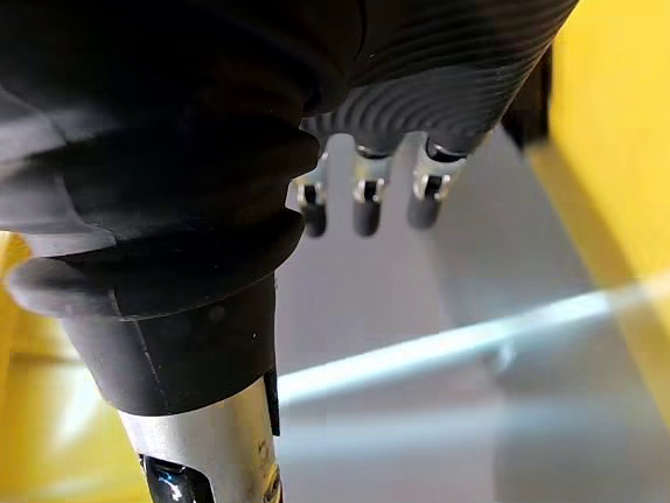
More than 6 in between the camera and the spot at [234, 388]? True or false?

false

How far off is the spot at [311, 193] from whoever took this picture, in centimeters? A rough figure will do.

17 cm

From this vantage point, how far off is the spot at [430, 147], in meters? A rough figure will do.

0.14 m

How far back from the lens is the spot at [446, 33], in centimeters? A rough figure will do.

8 cm

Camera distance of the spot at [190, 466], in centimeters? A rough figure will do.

7 cm

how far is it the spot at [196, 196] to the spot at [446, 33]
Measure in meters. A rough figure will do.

0.07 m

